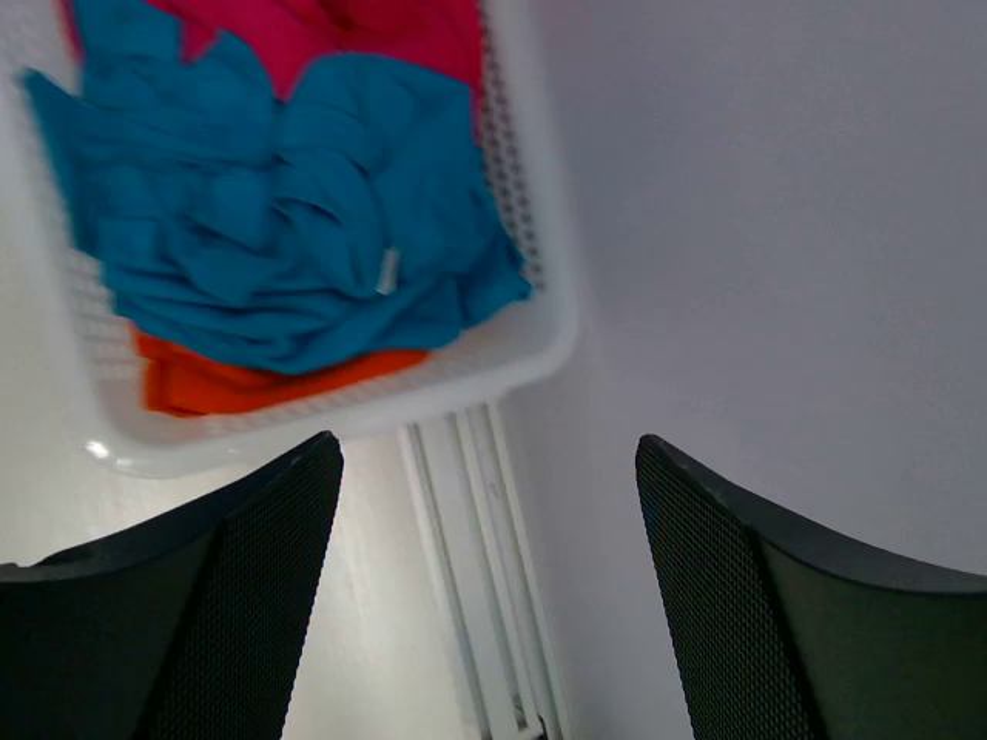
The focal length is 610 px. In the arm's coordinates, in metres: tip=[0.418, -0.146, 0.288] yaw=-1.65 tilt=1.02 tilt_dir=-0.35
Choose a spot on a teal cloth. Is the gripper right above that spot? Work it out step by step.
Teal cloth: pixel (249, 219)
Spot straight below the gripper: (350, 432)
Error right in the image ≈ -0.052 m
Error up in the image ≈ 0.109 m
Image right, in the arm's axes = (cos(yaw), sin(yaw)) = (cos(-1.65), sin(-1.65)) = (-0.079, -0.997)
Image up, in the arm's axes = (-sin(yaw), cos(yaw)) = (0.997, -0.079)
Move = error right × image right + error up × image up = -0.052 × (-0.079, -0.997) + 0.109 × (0.997, -0.079) = (0.113, 0.043) m
Target = tip + move = (0.418, -0.146) + (0.113, 0.043) = (0.531, -0.103) m
Distance to move = √(0.113² + 0.043²) = 0.121 m
Lined up (within 0.02 m)? 0.121 ≥ 0.02, so no
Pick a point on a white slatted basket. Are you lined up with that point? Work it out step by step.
White slatted basket: pixel (526, 343)
Spot straight below the gripper: (350, 432)
Error right in the image ≈ 0.106 m
Error up in the image ≈ 0.054 m
Image right, in the arm's axes = (cos(yaw), sin(yaw)) = (cos(-1.65), sin(-1.65)) = (-0.079, -0.997)
Image up, in the arm's axes = (-sin(yaw), cos(yaw)) = (0.997, -0.079)
Move = error right × image right + error up × image up = 0.106 × (-0.079, -0.997) + 0.054 × (0.997, -0.079) = (0.045, -0.110) m
Target = tip + move = (0.418, -0.146) + (0.045, -0.110) = (0.463, -0.256) m
Distance to move = √(0.045² + (-0.110)²) = 0.119 m
Lined up (within 0.02 m)? 0.119 ≥ 0.02, so no
